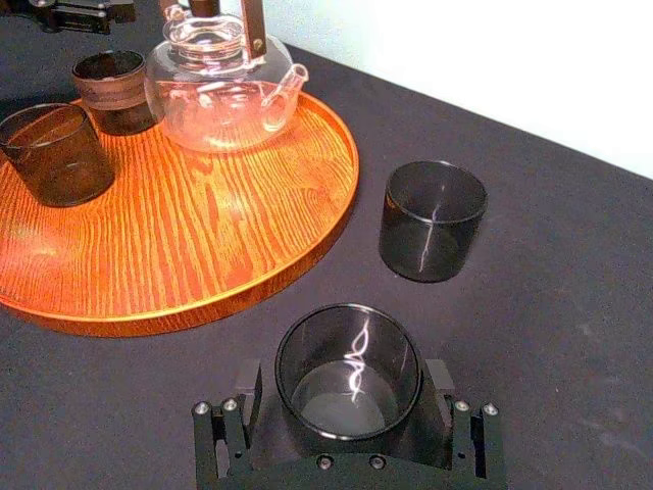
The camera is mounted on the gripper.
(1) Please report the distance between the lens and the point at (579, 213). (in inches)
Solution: Maybe 12.8 in.
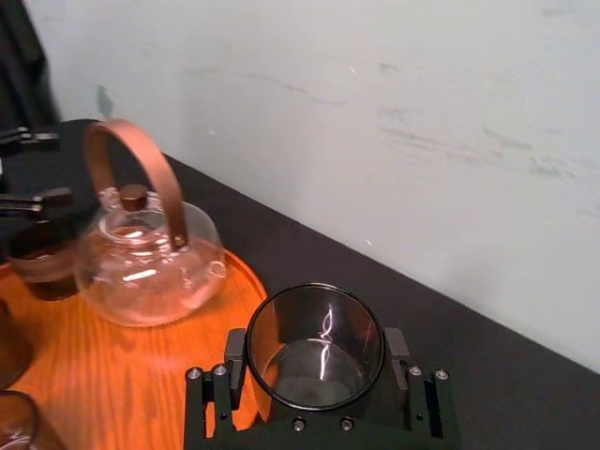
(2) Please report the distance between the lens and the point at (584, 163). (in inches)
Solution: Maybe 11.1 in.
